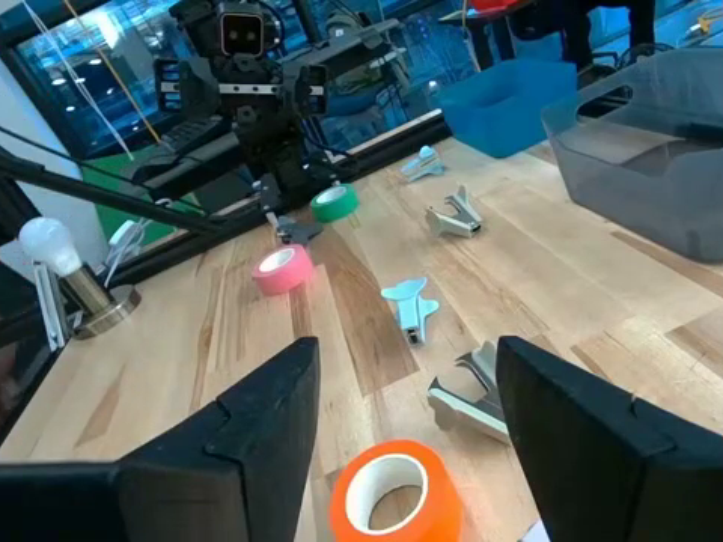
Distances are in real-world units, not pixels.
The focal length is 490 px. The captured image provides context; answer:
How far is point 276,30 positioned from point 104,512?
1.965 ft

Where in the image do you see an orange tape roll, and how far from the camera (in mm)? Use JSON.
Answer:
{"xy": [392, 494], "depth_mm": 261}

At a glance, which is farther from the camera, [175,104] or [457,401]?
[175,104]

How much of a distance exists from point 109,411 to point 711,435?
497 millimetres

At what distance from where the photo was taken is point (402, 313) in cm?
36.2

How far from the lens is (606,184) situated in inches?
14.42

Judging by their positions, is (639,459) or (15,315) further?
(15,315)

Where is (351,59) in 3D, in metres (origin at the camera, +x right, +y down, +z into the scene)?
(-0.023, -0.518, 1.201)

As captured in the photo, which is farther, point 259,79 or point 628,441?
point 259,79

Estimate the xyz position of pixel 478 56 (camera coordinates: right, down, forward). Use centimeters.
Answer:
(61.0, -112.0, 254.7)

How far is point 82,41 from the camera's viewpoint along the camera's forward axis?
3.289m

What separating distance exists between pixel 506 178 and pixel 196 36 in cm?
38.6

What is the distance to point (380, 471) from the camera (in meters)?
0.255

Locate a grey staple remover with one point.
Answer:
[470,399]

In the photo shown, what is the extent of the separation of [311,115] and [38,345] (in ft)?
1.902

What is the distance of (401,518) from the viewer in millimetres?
248

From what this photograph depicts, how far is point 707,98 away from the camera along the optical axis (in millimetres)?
408

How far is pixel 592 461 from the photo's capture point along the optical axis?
0.069 metres

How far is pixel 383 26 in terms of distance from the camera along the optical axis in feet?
4.057
